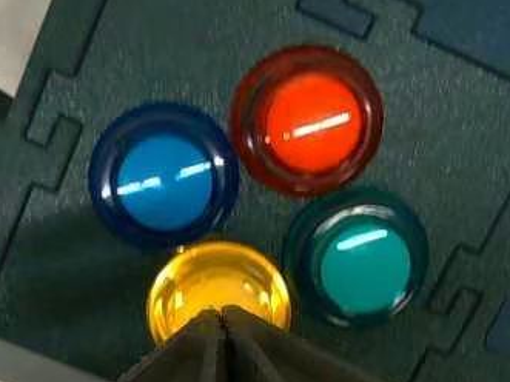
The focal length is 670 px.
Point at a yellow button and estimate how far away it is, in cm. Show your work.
Location: (219, 282)
Opposite edges: (146, 297), (285, 280)
Size in pixels = sqrt((285 - 146)^2 + (297 - 280)^2) = 140 px
Actual size: about 3.2 cm
Depth = focal length * actual size / size in pixels = 670 * 3.2 / 140 = 15.3 cm
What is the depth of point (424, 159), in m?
0.148
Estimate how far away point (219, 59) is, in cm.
14.3
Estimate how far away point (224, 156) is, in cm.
14.2
